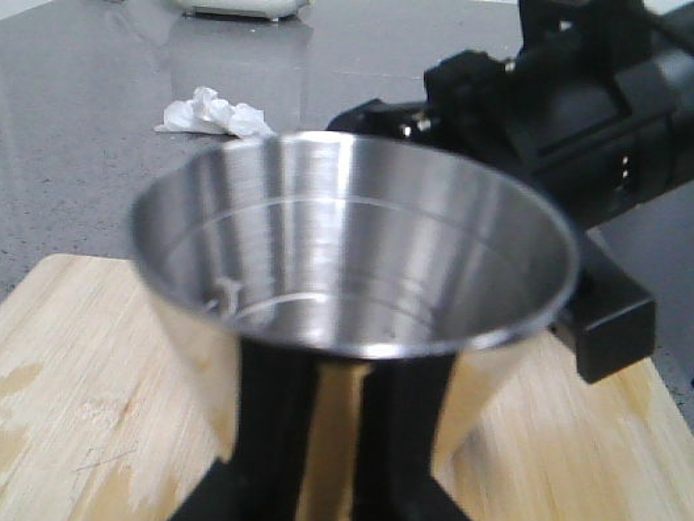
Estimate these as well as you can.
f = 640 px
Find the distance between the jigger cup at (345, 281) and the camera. 9 cm or so.
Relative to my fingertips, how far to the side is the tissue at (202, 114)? Probably 8 cm to the left.
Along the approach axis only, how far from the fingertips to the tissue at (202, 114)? Approx. 42 cm.
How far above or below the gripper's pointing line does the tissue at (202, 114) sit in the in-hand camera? About 2 cm up.
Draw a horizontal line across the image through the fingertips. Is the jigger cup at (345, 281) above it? Yes.
